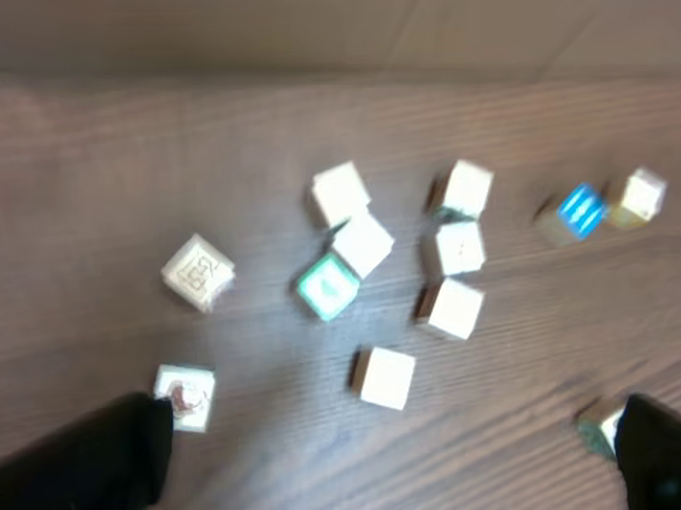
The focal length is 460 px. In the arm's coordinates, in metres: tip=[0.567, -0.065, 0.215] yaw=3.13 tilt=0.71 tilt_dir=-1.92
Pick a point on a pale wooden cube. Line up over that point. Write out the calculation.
Pale wooden cube: pixel (385, 367)
Going straight down, the gripper lands at: (282, 372)
Error right in the image ≈ 0.062 m
Error up in the image ≈ 0.005 m
Image right, in the arm's axes = (cos(yaw), sin(yaw)) = (cos(3.13), sin(3.13)) = (-1.000, 0.012)
Image up, in the arm's axes = (-sin(yaw), cos(yaw)) = (-0.012, -1.000)
Move = error right · image right + error up · image up = 0.062 · (-1.000, 0.012) + 0.005 · (-0.012, -1.000) = (-0.062, -0.004) m
Target = tip + move = (0.567, -0.065) + (-0.062, -0.004) = (0.505, -0.069) m
Length of the move = √((-0.062)² + (-0.004)²) = 0.062 m
Lined up before moving (within 0.02 m)? 0.062 ≥ 0.02, so no
